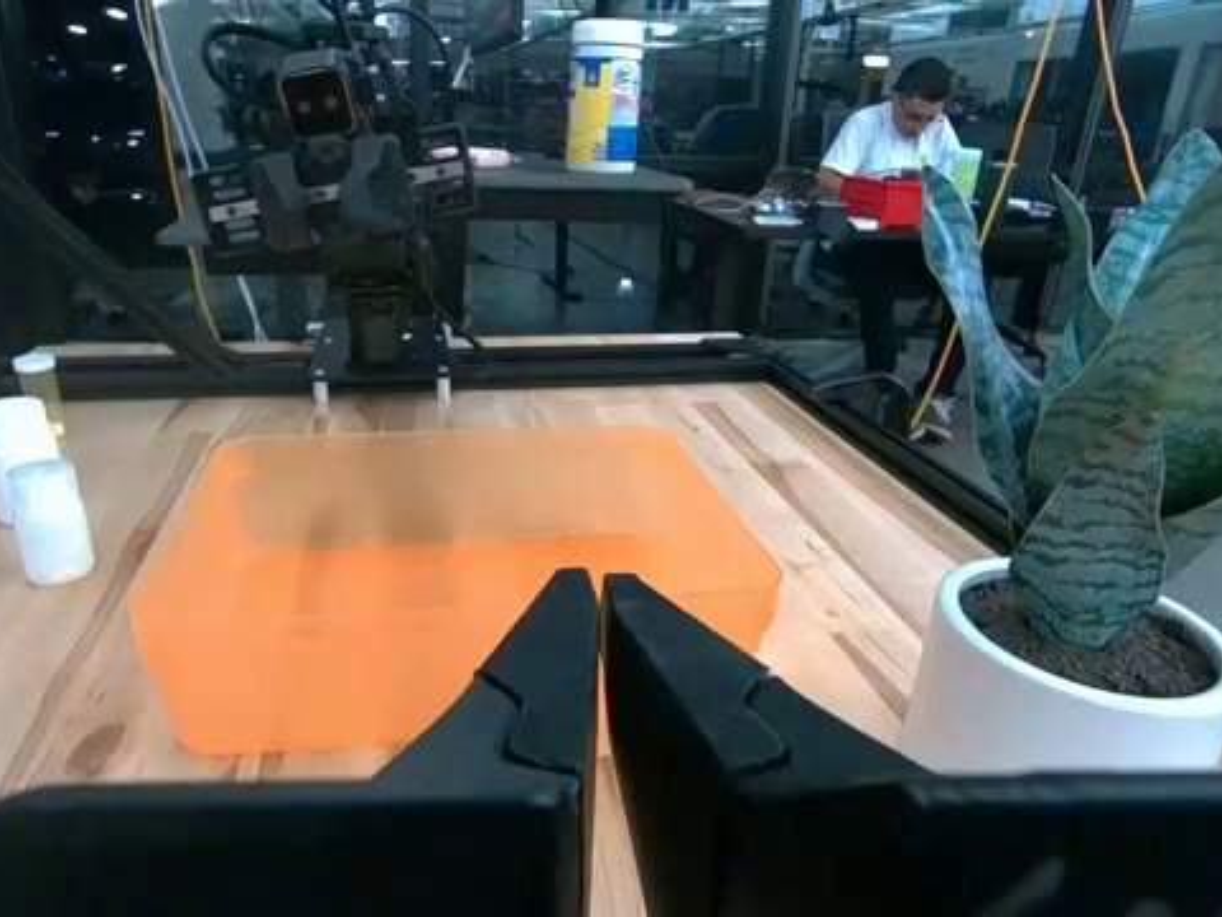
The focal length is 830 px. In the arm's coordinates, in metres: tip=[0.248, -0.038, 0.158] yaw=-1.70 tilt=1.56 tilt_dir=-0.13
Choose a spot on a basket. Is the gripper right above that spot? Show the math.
Basket: at (441, 574)
Going straight down, the gripper lands: below the image
Offset right in the image ≈ -0.057 m
Offset up in the image ≈ 0.308 m
Image right, in the arm's axes = (cos(yaw), sin(yaw)) = (cos(-1.70), sin(-1.70)) = (-0.129, -0.992)
Image up, in the arm's axes = (-sin(yaw), cos(yaw)) = (0.992, -0.129)
Move = offset right × image right + offset up × image up = -0.057 × (-0.129, -0.992) + 0.308 × (0.992, -0.129) = (0.313, 0.017) m
Target = tip + move = (0.248, -0.038) + (0.313, 0.017) = (0.561, -0.021) m
Length of the move = √(0.313² + 0.017²) = 0.313 m
Lined up (within 0.02 m)? 0.313 ≥ 0.02, so no
